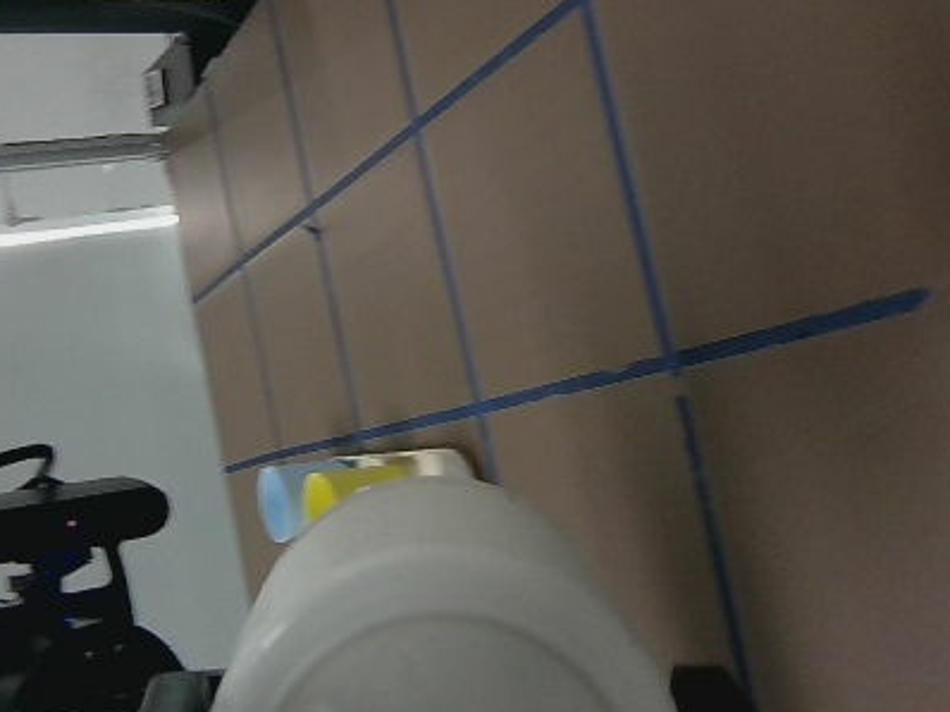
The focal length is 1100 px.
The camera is 45.3cm above the table.
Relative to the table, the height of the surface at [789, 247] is 0.0cm.
